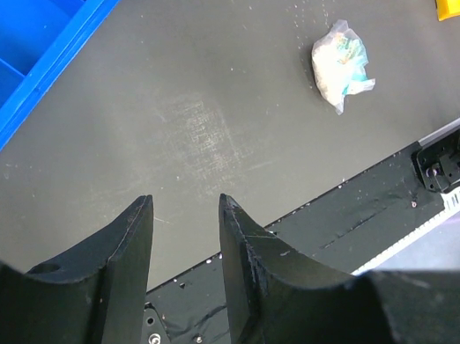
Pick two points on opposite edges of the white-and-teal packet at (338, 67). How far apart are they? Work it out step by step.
Real span ≈ 7.1 cm
Opposite edges: (316, 85), (364, 47)
Span in the image = sqrt((364 - 316)^2 + (85 - 47)^2) = 61 px
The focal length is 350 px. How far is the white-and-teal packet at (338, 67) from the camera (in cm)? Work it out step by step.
Distance = focal length * real span / span in the image = 350 * 7.1 / 61 = 40.7 cm
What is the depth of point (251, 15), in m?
0.41
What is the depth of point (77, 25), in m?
0.27
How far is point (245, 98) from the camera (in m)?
0.41
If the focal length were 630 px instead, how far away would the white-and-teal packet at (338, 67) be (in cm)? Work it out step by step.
Distance = focal length * real span / span in the image = 630 * 7.1 / 61 = 73.3 cm
